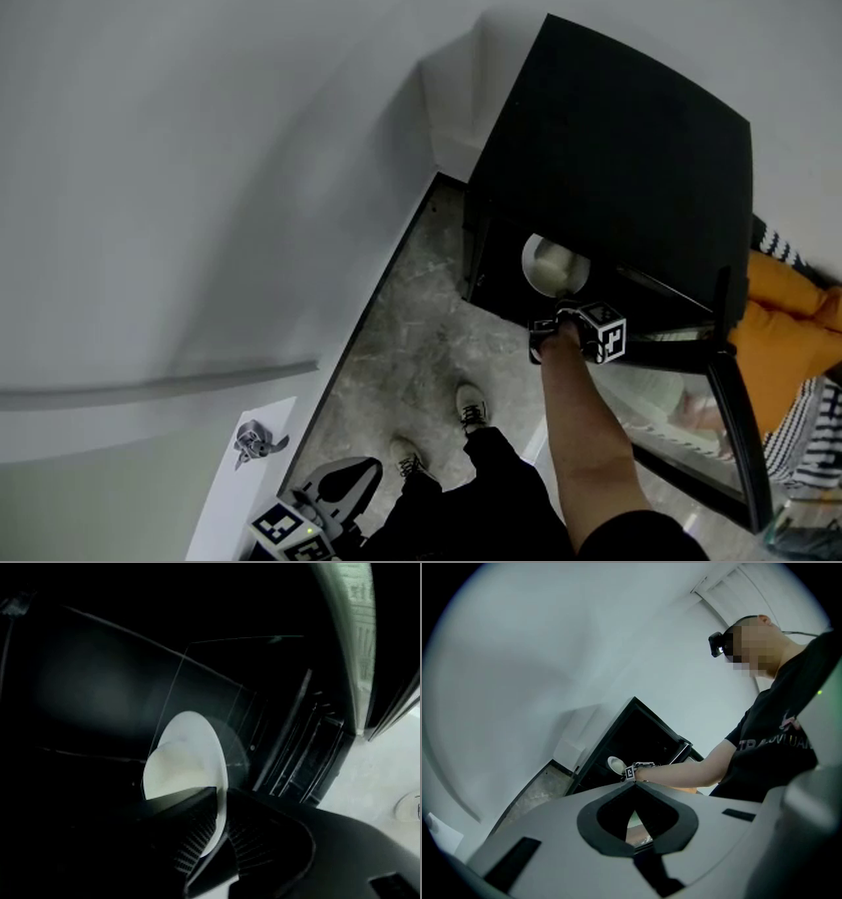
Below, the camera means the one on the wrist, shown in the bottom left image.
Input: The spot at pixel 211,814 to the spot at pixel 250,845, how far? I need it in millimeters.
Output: 33
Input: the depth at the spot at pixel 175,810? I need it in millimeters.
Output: 67
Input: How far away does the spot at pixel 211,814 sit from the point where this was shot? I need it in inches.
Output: 3.9
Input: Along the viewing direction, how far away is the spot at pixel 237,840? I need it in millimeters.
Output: 89
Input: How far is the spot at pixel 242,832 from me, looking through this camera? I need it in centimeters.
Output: 8.4
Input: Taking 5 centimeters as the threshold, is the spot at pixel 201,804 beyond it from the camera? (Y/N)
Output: Y.
